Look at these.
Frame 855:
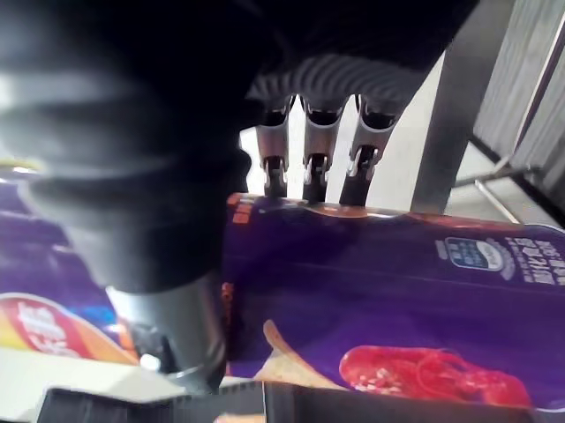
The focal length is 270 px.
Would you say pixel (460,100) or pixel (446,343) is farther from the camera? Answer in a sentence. Of pixel (460,100) and pixel (446,343), the more remote from the camera is pixel (460,100).
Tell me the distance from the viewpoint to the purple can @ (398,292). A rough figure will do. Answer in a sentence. In camera coordinates, the purple can @ (398,292) has a depth of 3 inches.
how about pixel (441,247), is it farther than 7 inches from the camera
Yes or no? No.
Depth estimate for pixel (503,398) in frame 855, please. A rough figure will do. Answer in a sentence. Measured from the camera, pixel (503,398) in frame 855 is 3 inches away.
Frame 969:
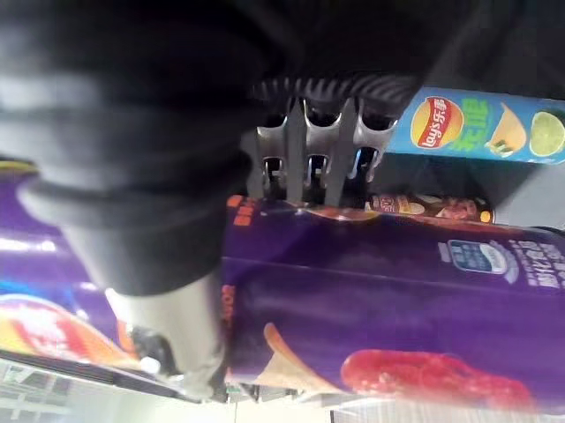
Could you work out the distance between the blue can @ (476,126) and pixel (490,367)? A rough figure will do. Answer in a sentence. The blue can @ (476,126) and pixel (490,367) sit about 7 inches from each other.
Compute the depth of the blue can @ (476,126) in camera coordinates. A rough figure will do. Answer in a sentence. The blue can @ (476,126) has a depth from the camera of 8 inches.
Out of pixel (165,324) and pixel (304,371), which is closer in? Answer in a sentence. Measured from the camera, the closer of pixel (165,324) and pixel (304,371) is pixel (165,324).
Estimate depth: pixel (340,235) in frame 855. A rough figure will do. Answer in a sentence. The range from the camera to pixel (340,235) in frame 855 is 4 inches.
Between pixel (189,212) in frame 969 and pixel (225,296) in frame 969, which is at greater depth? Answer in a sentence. Of pixel (189,212) in frame 969 and pixel (225,296) in frame 969, the one with the larger depth is pixel (225,296) in frame 969.
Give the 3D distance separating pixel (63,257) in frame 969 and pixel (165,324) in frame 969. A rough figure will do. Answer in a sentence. The segment joining pixel (63,257) in frame 969 and pixel (165,324) in frame 969 has a length of 2 inches.
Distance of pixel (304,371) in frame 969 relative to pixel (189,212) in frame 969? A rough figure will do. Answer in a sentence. Between pixel (189,212) in frame 969 and pixel (304,371) in frame 969, the distance is 3 inches.
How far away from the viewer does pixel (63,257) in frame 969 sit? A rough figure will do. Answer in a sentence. Pixel (63,257) in frame 969 has a depth from the camera of 3 inches.
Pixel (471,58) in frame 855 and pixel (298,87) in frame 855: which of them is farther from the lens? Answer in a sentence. Seen from the camera, of pixel (471,58) in frame 855 and pixel (298,87) in frame 855 the further one is pixel (471,58) in frame 855.
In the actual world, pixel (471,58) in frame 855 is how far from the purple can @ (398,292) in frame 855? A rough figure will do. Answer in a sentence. The 3D distance between pixel (471,58) in frame 855 and the purple can @ (398,292) in frame 855 comes to 9 inches.
